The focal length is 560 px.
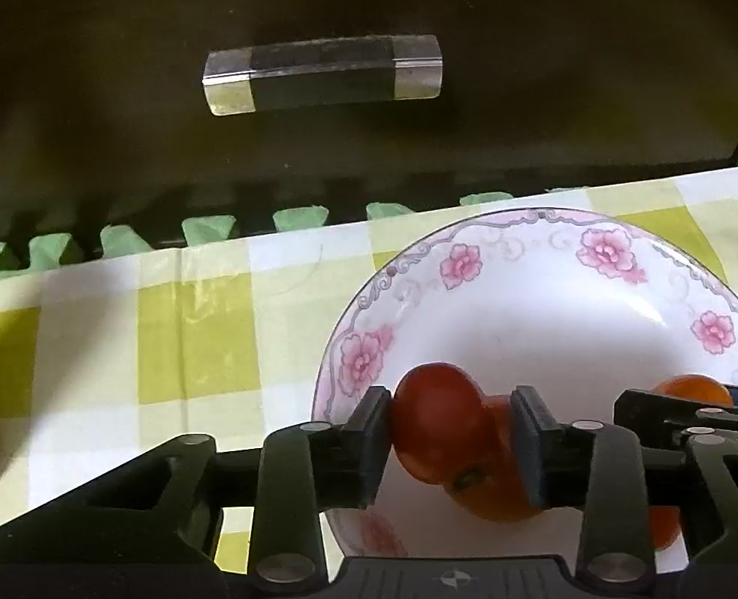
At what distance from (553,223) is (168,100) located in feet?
0.57

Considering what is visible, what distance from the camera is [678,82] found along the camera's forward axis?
0.23 metres

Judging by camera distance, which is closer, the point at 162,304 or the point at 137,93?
the point at 137,93

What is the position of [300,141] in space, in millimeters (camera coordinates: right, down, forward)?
(-32, -70, 245)

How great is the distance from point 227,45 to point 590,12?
5.83 inches

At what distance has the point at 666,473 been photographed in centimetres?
8.6

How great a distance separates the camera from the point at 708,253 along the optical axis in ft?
0.81

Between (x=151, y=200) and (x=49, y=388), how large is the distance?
0.340 ft

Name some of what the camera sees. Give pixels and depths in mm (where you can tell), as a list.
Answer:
- red-orange fruit [491, 490]: 148 mm
- glossy white plate [555, 321]: 230 mm
- clear bar handle [322, 73]
- checked green-and-white cloth [194, 336]: 241 mm

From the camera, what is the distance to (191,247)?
0.868ft

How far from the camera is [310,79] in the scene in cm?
19.8

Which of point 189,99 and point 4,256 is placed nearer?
point 189,99

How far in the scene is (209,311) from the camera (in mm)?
247

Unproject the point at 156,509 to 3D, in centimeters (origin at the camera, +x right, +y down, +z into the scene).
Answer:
(-3.2, 3.1, 7.5)

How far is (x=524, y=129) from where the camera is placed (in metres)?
0.25

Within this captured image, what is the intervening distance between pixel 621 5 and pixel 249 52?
0.15 m

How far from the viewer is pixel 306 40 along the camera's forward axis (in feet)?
0.66

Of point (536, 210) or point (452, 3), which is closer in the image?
point (452, 3)
